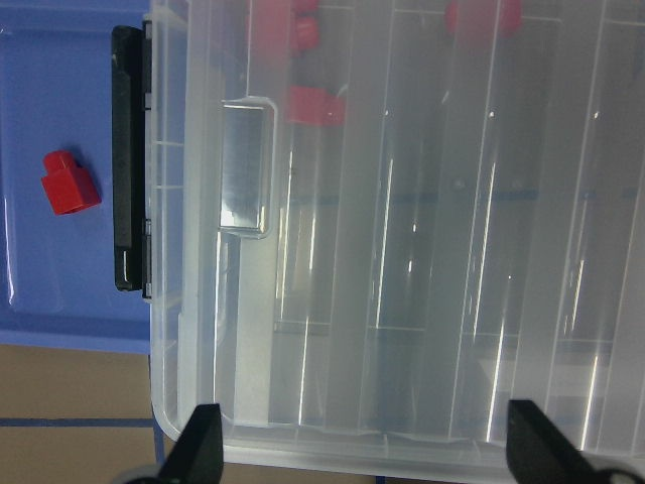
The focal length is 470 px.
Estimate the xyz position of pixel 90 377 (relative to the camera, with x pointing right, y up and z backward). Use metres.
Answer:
(-0.248, -0.141, -0.493)

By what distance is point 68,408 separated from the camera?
500 millimetres

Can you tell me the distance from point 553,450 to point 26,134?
0.512m

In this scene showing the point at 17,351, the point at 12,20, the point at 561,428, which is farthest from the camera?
the point at 17,351

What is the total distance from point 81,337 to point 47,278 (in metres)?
0.071

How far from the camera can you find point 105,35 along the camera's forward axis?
1.433 ft

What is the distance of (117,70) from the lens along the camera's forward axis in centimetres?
30.0

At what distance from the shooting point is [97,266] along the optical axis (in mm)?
474

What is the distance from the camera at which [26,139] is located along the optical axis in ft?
1.498

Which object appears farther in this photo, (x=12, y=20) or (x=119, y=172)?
(x=12, y=20)

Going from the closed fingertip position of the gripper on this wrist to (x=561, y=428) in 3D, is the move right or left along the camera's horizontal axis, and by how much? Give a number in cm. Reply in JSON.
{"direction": "right", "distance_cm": 12.9}

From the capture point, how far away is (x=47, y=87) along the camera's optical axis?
447 mm

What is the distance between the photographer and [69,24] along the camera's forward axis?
429 mm

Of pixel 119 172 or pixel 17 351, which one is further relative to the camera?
pixel 17 351

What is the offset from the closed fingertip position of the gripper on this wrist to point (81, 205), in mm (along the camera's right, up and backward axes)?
(-240, 94, -276)

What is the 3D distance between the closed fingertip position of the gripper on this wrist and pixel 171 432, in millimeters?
186

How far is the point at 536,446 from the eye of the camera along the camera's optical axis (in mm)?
123

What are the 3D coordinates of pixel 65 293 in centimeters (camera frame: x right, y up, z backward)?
(-26.7, -5.1, -48.0)

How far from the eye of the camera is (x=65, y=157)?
44.0 centimetres

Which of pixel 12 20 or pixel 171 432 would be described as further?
pixel 12 20

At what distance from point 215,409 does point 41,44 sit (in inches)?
17.76

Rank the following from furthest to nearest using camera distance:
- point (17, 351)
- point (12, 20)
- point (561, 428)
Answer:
point (17, 351) > point (12, 20) > point (561, 428)

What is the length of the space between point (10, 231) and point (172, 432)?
312 mm

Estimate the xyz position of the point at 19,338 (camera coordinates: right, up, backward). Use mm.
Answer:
(-305, -94, -465)

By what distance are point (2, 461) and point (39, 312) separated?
18.3 centimetres

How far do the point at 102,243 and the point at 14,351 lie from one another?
0.154 meters

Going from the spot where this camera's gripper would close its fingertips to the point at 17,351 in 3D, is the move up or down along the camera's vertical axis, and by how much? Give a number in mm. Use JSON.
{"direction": "down", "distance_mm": 56}
